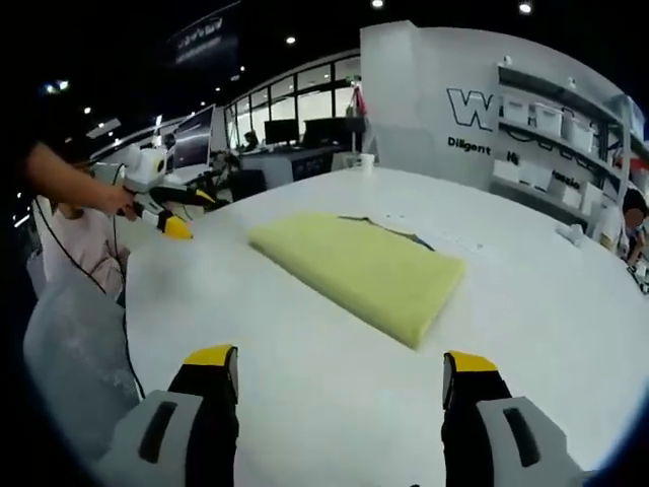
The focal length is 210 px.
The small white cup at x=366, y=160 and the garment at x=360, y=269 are 78.3 centimeters apart.
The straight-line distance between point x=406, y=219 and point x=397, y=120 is 232.0 centimeters.
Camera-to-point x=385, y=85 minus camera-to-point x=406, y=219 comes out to 147.6 centimeters.
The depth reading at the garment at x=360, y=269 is 32.3 centimeters.
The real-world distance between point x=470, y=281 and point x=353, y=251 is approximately 20.6 centimeters.
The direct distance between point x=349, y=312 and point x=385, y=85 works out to 278.5 centimeters.
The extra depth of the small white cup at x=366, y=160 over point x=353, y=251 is 57.2 centimeters.
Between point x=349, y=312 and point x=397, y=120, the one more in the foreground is point x=349, y=312.
